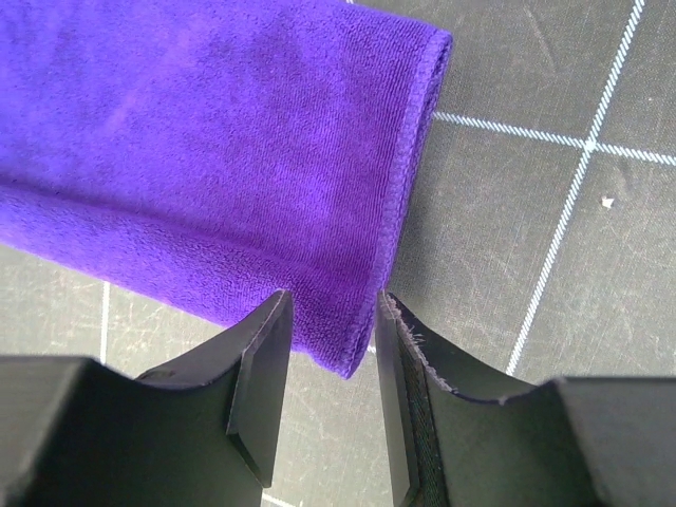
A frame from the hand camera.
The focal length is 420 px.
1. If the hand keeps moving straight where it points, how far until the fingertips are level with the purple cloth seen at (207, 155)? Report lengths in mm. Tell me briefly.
Around 63 mm forward.
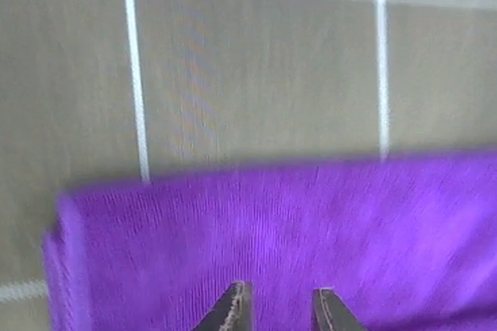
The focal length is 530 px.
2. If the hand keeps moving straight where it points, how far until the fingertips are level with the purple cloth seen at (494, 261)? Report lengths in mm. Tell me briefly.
Around 64 mm forward.
